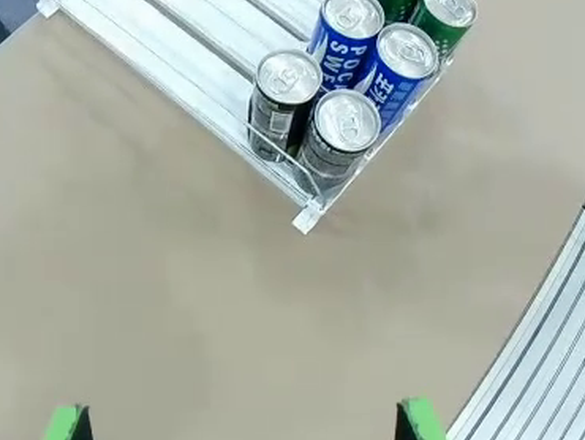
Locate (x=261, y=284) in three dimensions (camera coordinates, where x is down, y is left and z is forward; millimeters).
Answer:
(58, 27, 510)

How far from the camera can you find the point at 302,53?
1.445 feet

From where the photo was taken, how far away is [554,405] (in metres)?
0.660

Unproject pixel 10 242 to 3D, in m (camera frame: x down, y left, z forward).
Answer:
(0.020, 0.260, 0.481)

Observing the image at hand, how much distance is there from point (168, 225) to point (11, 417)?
22.6 centimetres

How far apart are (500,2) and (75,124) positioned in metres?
0.533

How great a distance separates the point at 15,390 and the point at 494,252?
479 mm

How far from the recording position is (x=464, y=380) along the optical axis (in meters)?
0.516

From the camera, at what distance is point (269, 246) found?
1.711ft

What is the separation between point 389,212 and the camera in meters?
0.551

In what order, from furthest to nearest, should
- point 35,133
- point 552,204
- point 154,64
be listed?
point 552,204
point 154,64
point 35,133

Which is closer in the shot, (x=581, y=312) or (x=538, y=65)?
(x=538, y=65)

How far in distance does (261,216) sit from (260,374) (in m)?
0.145

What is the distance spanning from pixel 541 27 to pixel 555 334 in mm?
398

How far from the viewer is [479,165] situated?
58.5cm

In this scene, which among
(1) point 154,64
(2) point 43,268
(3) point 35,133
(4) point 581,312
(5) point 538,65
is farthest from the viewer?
(4) point 581,312

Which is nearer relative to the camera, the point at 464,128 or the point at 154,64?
the point at 154,64

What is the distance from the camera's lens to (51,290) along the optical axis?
18.72 inches

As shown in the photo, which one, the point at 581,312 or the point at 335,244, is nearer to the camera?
the point at 335,244

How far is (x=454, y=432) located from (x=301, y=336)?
268 millimetres

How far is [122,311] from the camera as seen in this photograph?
1.582ft

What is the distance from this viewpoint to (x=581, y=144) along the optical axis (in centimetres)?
62.0

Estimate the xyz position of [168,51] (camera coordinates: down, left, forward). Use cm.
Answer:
(-17.4, 12.5, 55.8)
